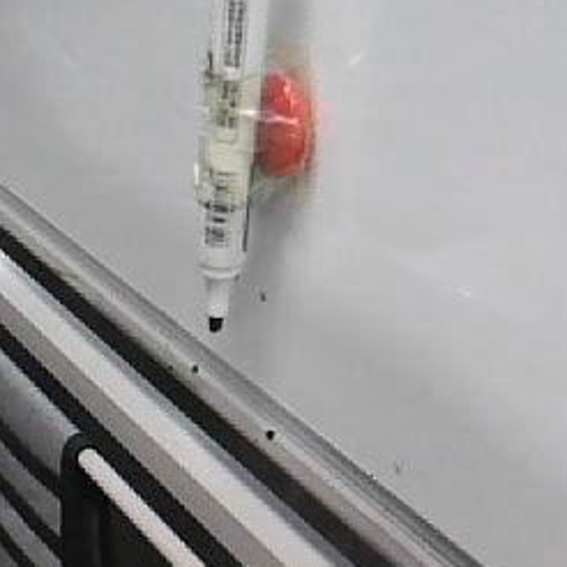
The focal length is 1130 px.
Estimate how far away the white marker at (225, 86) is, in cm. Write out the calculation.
Actual span ≈ 1.6 cm
Opposite edges: (202, 84), (260, 89)
Span in the image = sqrt((260 - 202)^2 + (89 - 84)^2) = 58 px
Depth = focal length * actual span / span in the image = 1130 * 1.6 / 58 = 31.2 cm
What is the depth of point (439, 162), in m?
0.28
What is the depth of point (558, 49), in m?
0.24
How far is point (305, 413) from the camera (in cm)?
35.3
